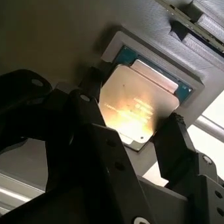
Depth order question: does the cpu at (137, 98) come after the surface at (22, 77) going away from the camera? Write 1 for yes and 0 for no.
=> 1
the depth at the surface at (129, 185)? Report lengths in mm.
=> 73 millimetres.
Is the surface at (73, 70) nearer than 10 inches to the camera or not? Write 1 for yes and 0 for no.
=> 1
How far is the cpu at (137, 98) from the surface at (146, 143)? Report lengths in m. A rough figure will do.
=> Looks like 0.03 metres.
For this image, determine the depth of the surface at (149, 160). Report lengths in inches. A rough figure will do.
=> Roughly 7 inches from the viewpoint.
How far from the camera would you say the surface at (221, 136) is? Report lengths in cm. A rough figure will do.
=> Looks like 18 centimetres.
